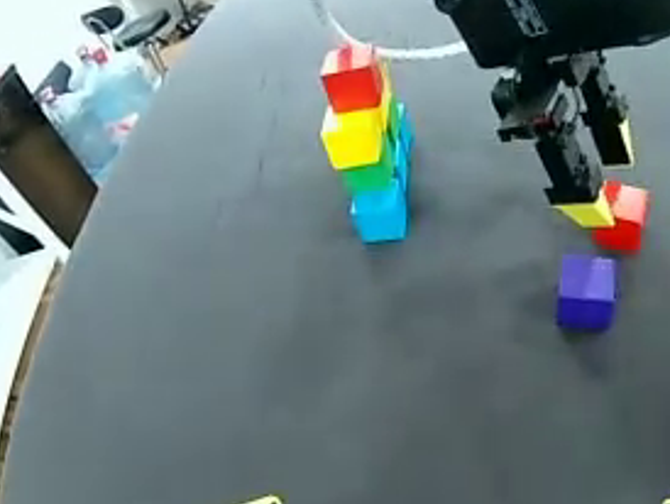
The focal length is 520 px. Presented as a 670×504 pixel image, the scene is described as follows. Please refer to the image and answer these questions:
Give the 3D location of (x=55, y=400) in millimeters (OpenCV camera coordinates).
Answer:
(-240, 109, 372)

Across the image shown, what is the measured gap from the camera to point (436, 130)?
0.416 metres

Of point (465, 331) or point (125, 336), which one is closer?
point (465, 331)

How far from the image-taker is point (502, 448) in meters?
0.241

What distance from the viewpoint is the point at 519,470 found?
0.230 m

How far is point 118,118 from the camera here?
2.071 meters

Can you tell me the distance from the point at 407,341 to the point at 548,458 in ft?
0.357

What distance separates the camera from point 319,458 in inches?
10.71

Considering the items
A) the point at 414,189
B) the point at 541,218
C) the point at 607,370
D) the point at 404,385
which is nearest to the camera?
the point at 607,370

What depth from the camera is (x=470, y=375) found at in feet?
0.896

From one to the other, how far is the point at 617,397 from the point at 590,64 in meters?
0.187

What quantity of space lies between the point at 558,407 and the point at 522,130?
0.145 metres

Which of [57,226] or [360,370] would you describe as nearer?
[360,370]

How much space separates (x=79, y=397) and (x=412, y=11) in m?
0.542

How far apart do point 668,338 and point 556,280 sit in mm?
78

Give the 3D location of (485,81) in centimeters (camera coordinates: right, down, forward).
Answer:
(13.1, -16.0, 44.5)

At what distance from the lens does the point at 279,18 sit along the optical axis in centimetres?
68.4

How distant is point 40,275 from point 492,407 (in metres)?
1.769

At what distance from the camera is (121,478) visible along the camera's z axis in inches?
12.04

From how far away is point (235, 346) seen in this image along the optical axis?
0.341 meters

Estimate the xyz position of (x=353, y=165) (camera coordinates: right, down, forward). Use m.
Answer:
(0.010, -0.054, 0.318)

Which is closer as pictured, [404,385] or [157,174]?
[404,385]

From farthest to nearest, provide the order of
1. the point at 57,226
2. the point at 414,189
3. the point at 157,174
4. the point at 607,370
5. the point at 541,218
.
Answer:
the point at 57,226 → the point at 157,174 → the point at 414,189 → the point at 541,218 → the point at 607,370
